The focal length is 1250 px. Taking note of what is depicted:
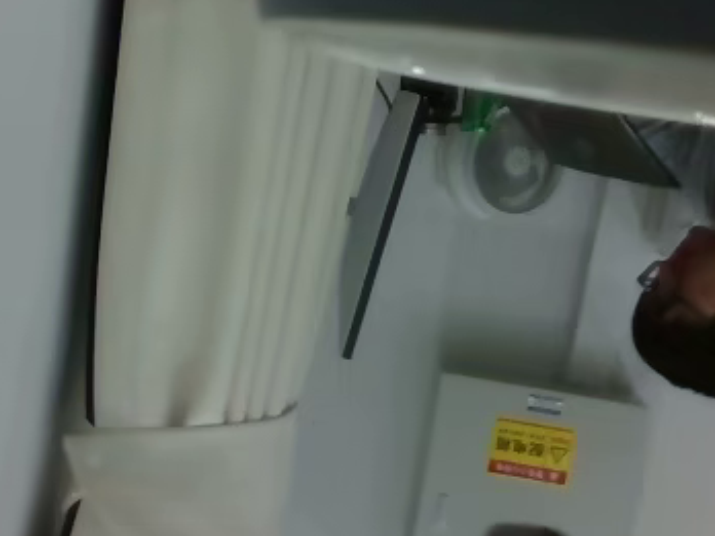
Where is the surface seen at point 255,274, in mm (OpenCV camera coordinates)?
(-70, 4, 864)

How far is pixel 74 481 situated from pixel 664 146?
126.8 cm

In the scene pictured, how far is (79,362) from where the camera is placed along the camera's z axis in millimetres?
909

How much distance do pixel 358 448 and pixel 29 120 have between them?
10.110 feet

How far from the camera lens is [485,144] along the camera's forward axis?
334.9 cm

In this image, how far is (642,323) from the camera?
2.50m

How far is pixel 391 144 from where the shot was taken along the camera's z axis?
191.3 centimetres

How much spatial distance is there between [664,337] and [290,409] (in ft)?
5.30

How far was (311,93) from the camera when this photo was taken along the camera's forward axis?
848 millimetres

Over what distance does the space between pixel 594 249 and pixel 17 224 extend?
9.750 feet

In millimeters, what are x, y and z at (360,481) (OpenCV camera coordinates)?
(9, 639, 3745)

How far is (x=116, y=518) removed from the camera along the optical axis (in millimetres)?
892

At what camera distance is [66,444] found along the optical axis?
0.90m

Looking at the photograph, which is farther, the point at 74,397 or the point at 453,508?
the point at 453,508

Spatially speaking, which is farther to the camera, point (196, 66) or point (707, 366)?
point (707, 366)

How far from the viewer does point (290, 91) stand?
83.6 centimetres

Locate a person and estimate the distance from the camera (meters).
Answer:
[709,317], 2.401 meters

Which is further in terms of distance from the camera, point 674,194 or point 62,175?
point 674,194
